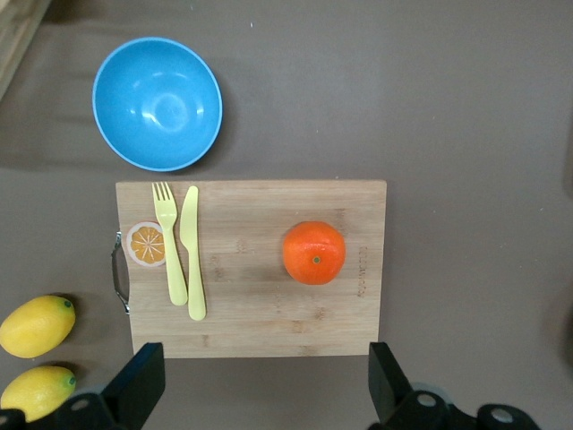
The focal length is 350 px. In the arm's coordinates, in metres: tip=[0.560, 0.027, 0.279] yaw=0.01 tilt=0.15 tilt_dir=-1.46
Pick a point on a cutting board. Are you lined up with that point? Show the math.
Cutting board: at (263, 313)
Going straight down, the gripper lands at: (277, 217)
Offset right in the picture ≈ -0.021 m
Offset up in the picture ≈ -0.129 m
Picture right, in the arm's axes = (cos(yaw), sin(yaw)) = (cos(0.01), sin(0.01)) = (1.000, 0.010)
Picture up, in the arm's axes = (-sin(yaw), cos(yaw)) = (-0.010, 1.000)
Move = offset right × picture right + offset up × picture up = -0.021 × (1.000, 0.010) + (-0.129) × (-0.010, 1.000) = (-0.020, -0.129) m
Goal = tip + move = (0.560, 0.027) + (-0.020, -0.129) = (0.540, -0.102) m
Length of the move = √((-0.020)² + (-0.129)²) = 0.131 m
Lined up (within 0.02 m)? 0.131 ≥ 0.02, so no
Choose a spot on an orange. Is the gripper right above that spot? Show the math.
Orange: at (313, 245)
Going straight down, the gripper lands at: (277, 217)
Offset right in the picture ≈ 0.040 m
Offset up in the picture ≈ -0.020 m
Picture right, in the arm's axes = (cos(yaw), sin(yaw)) = (cos(0.01), sin(0.01)) = (1.000, 0.010)
Picture up, in the arm's axes = (-sin(yaw), cos(yaw)) = (-0.010, 1.000)
Move = offset right × picture right + offset up × picture up = 0.040 × (1.000, 0.010) + (-0.020) × (-0.010, 1.000) = (0.040, -0.020) m
Goal = tip + move = (0.560, 0.027) + (0.040, -0.020) = (0.600, 0.007) m
Length of the move = √(0.040² + (-0.020)²) = 0.045 m
Lined up (within 0.02 m)? 0.045 ≥ 0.02, so no
